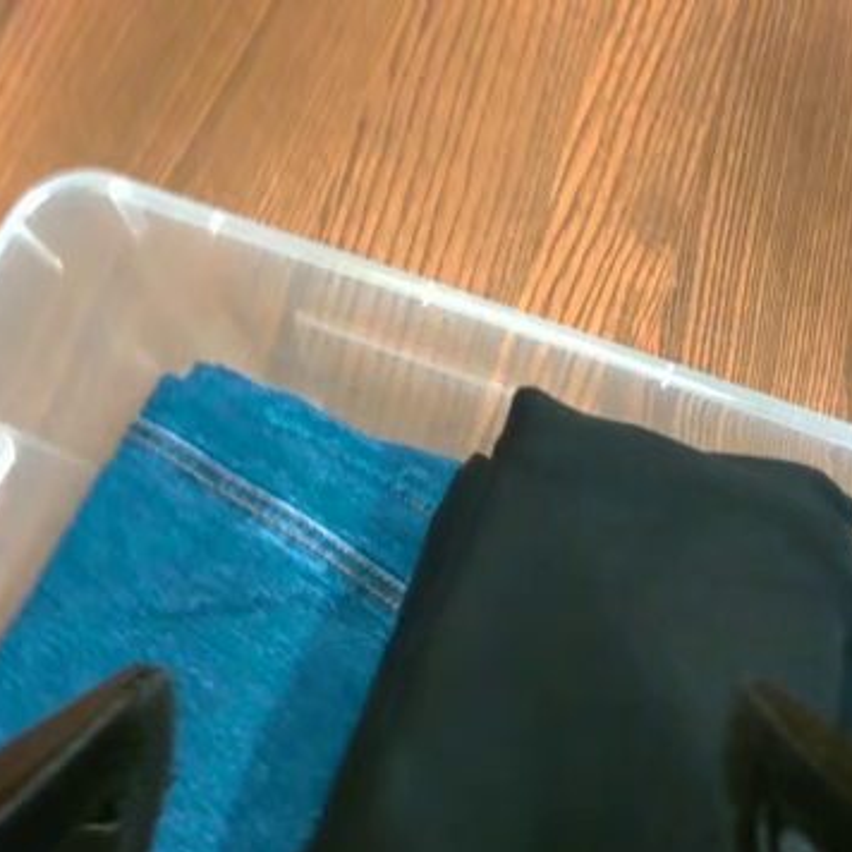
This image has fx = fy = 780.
- the blue cloth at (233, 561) along-axis offset from the fingertips (m): 0.162
- measured fingertip distance to the container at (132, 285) (m): 0.261
- the blue cloth left-right relation to gripper: left
